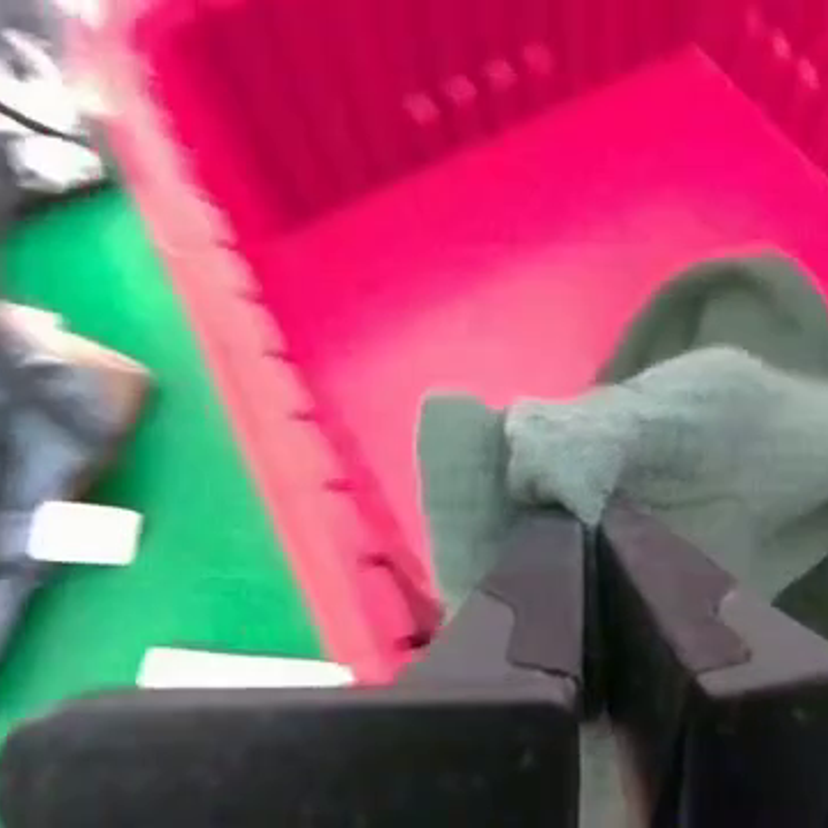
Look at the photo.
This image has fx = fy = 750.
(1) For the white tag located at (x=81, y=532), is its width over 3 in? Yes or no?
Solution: no
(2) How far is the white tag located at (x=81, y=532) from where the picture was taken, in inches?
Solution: Estimated at 18.5 in.
